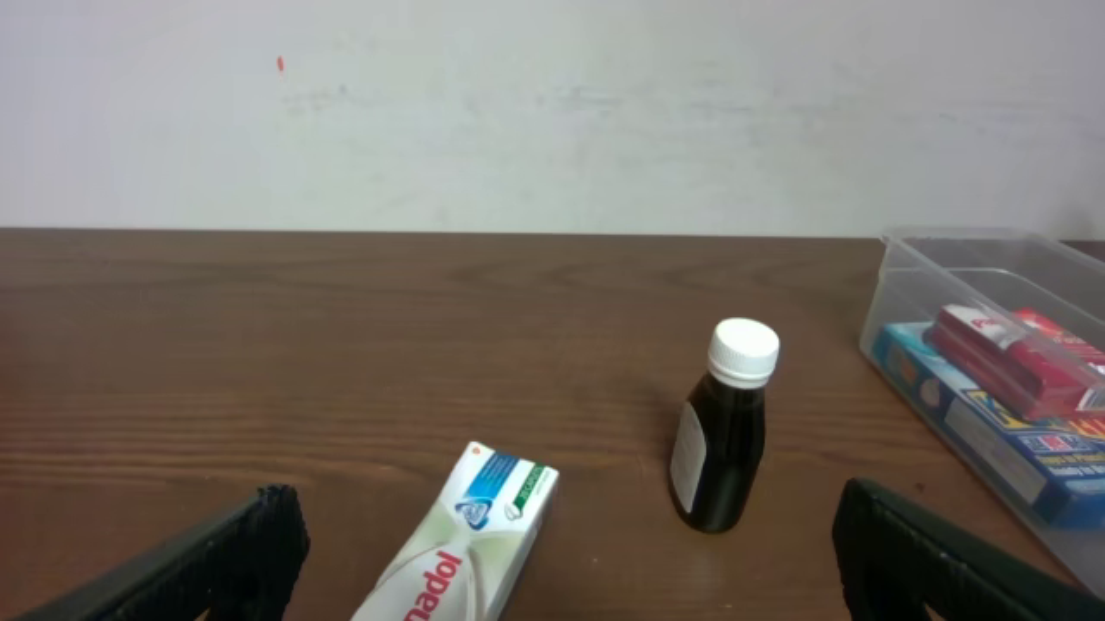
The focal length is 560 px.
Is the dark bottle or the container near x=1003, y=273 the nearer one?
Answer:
the dark bottle
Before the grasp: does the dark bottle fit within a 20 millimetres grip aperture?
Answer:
no
